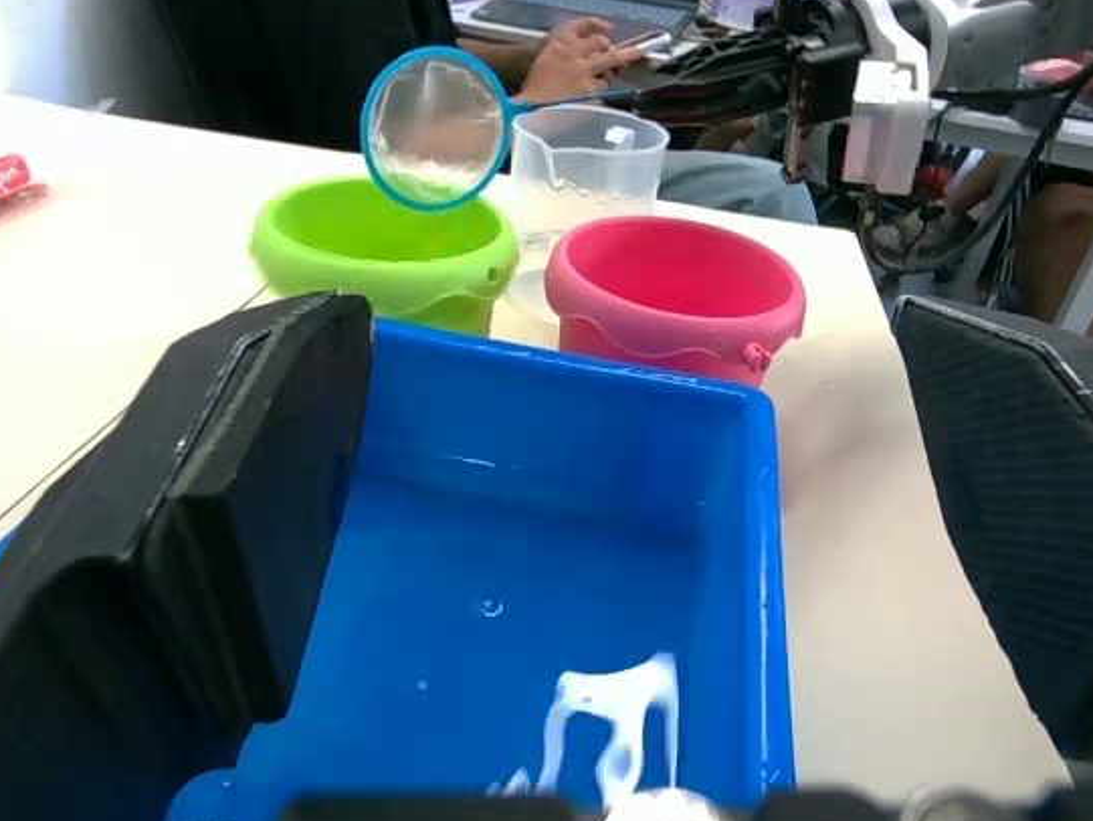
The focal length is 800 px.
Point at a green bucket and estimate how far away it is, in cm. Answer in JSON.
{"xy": [334, 235], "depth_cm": 35.4}
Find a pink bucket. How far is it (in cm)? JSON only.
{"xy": [746, 302], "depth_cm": 34.3}
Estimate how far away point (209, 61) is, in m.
0.844
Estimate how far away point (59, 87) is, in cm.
82.3
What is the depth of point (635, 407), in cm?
28.6
